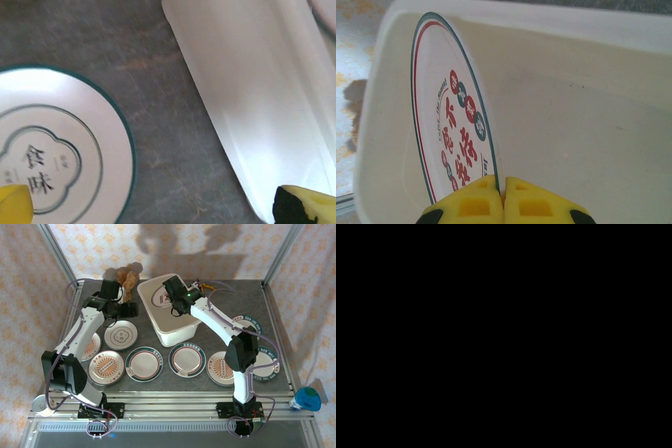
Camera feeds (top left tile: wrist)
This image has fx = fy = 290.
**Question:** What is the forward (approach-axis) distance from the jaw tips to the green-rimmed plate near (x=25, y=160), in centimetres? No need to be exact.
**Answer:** 13 centimetres

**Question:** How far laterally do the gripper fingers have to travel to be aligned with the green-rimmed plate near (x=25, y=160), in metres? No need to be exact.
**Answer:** left 0.11 metres

